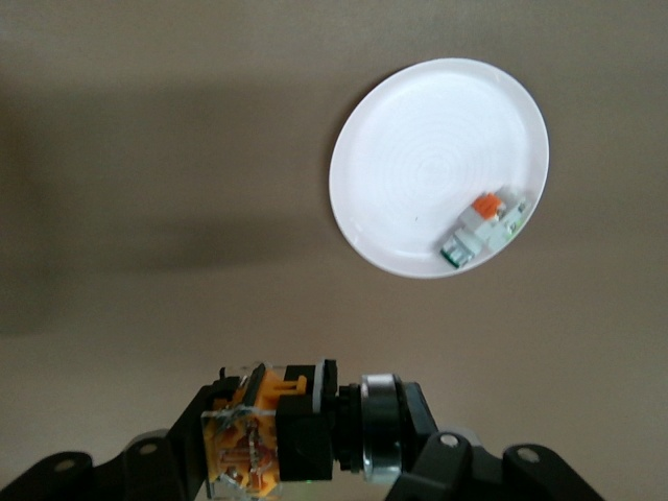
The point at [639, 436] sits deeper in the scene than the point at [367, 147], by 18.6 centimeters.
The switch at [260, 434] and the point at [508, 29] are 33.1 centimeters apart.
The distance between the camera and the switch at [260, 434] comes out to 12.3 centimeters.
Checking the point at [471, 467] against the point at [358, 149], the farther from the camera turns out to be the point at [358, 149].
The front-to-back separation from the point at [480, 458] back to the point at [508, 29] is 19.8 centimeters.
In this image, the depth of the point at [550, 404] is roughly 48.5 centimeters.
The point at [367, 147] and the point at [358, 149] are 0.8 centimeters apart.
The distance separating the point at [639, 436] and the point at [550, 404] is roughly 15.1 centimeters.
